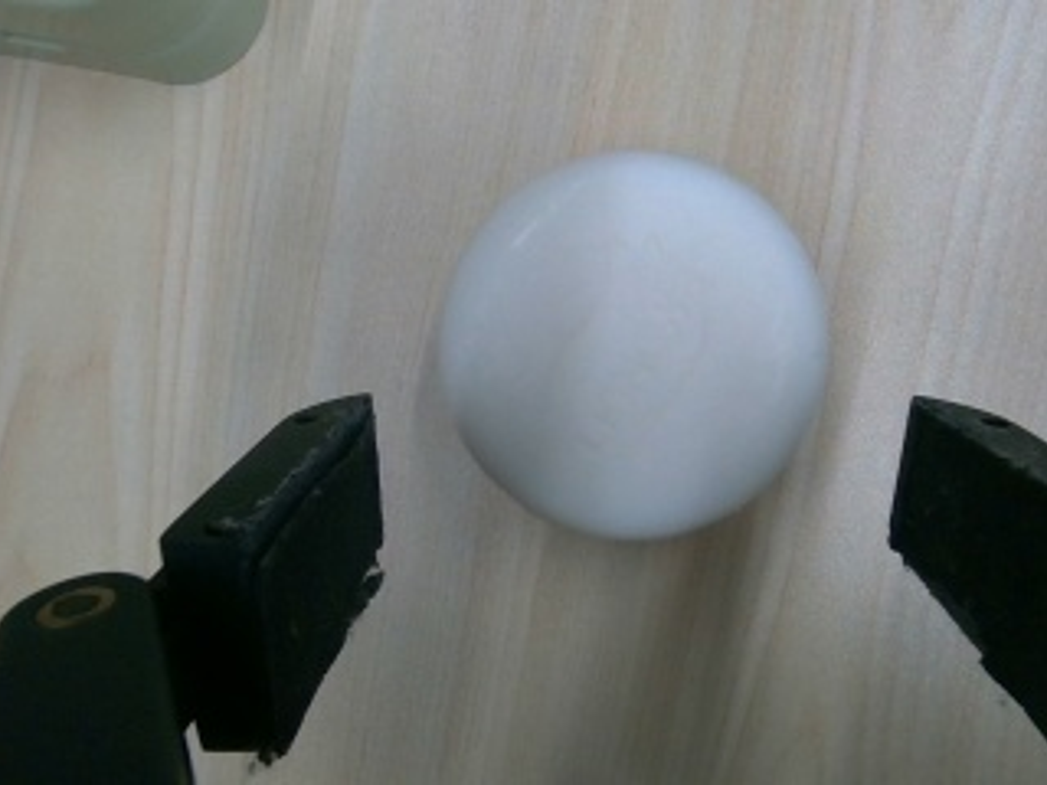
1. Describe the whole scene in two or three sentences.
A smooth, round white object sits on a pale surface with a wood-grain pattern. Two black gripper fingers reach in from the left and right, open on either side of it. Part of a pale green object with a rounded corner shows at the top left.
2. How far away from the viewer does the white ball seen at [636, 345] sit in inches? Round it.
4 inches
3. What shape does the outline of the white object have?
Round, like a circle
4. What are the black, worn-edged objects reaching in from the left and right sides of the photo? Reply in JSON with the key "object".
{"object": "gripper fingers"}
